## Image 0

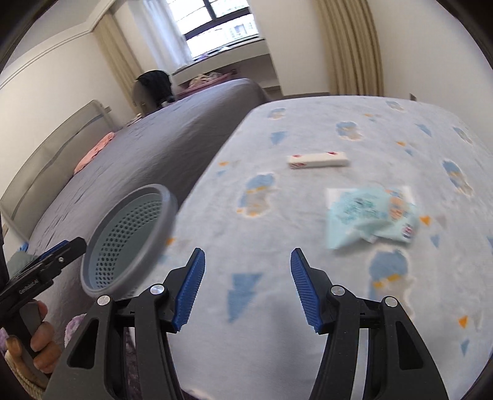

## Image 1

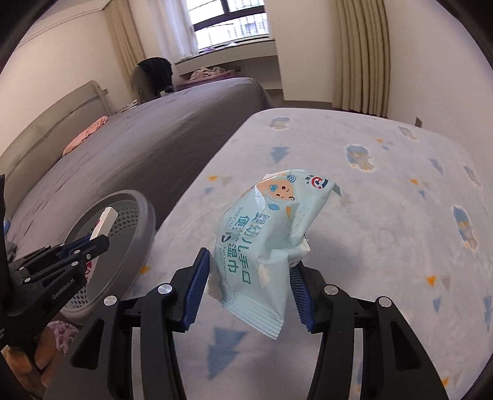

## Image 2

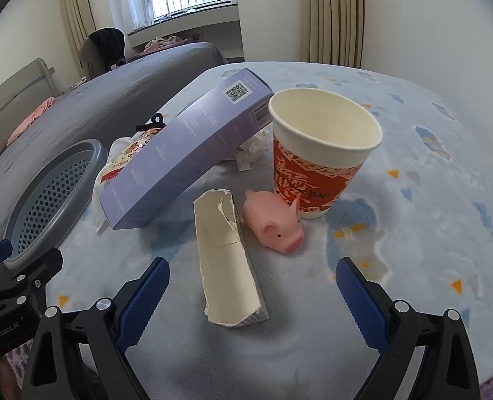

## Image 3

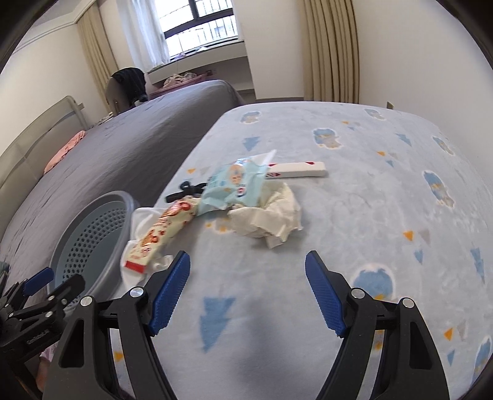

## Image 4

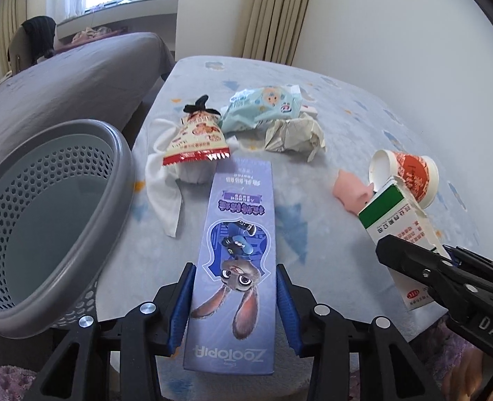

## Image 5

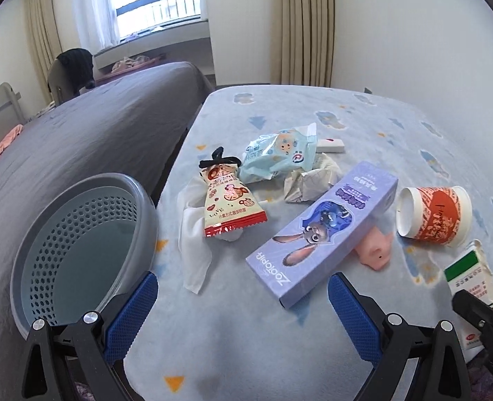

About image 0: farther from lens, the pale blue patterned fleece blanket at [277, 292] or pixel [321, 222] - Pixel [321, 222]
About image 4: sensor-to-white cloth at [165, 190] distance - 0.156 meters
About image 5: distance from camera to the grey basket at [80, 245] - 0.302 meters
